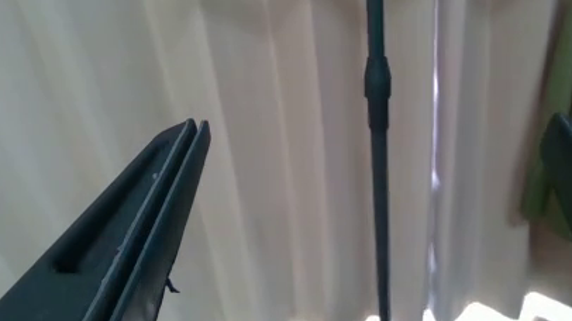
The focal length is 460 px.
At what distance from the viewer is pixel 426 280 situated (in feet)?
3.599

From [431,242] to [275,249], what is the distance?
0.368m

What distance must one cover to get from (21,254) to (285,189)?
0.612 meters

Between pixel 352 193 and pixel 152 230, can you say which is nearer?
pixel 152 230

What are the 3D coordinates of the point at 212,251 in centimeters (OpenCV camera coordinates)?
(-17.0, 21.3, 111.3)

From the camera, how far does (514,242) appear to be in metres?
1.023

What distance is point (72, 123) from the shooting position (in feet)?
3.005

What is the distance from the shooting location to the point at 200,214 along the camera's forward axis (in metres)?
1.045

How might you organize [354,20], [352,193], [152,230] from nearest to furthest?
[152,230] < [354,20] < [352,193]

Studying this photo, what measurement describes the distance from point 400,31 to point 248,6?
0.891 feet

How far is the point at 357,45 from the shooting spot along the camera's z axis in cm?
83.8

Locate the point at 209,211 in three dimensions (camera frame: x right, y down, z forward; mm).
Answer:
(-165, 112, 1040)

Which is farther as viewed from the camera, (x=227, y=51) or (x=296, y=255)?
(x=296, y=255)

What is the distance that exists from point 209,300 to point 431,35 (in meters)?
0.836

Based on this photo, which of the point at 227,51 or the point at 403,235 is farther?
the point at 403,235

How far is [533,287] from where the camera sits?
1.124 meters

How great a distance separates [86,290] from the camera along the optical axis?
102 mm

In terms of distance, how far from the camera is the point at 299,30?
0.793m

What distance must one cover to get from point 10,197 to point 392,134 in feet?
2.621

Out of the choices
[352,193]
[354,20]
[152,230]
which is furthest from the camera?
[352,193]

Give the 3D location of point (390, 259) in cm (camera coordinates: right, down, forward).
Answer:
(25.4, 23.9, 109.1)

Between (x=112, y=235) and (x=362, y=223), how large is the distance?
0.974 meters

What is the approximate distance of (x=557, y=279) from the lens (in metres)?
1.094
